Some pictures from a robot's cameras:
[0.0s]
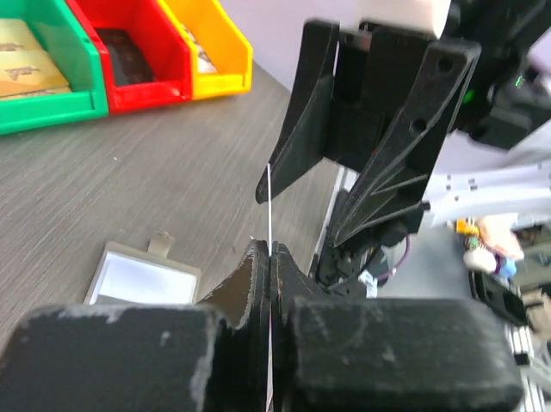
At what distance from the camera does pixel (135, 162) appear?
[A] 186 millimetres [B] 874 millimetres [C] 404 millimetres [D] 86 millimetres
[C]
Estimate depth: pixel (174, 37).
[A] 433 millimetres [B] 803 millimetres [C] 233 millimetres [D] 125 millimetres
[A]
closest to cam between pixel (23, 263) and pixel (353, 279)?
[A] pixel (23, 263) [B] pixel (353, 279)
[A]
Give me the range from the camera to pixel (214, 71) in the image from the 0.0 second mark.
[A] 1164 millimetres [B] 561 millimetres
[B]
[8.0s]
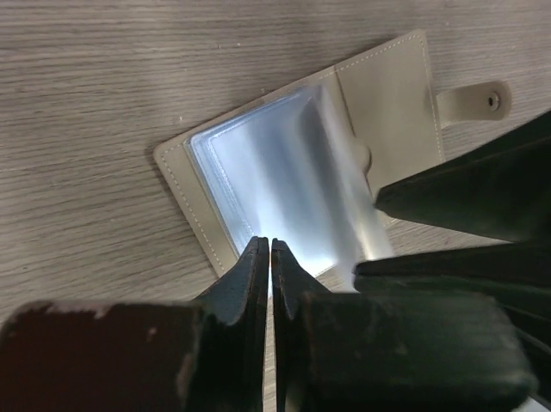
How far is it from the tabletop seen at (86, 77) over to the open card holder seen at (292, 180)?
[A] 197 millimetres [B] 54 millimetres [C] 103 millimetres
[C]
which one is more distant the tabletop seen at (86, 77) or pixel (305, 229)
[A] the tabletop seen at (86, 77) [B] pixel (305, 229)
[B]
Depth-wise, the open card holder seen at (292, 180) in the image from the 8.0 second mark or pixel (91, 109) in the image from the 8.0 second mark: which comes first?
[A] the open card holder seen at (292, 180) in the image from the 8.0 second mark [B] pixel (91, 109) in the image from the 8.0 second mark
[B]
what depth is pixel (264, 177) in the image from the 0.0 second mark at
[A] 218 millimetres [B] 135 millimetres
[A]
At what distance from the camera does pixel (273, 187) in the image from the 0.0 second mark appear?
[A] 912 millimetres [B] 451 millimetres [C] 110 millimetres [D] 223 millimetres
[D]
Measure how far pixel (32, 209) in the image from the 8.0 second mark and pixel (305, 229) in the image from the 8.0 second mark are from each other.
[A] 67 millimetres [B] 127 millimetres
[B]
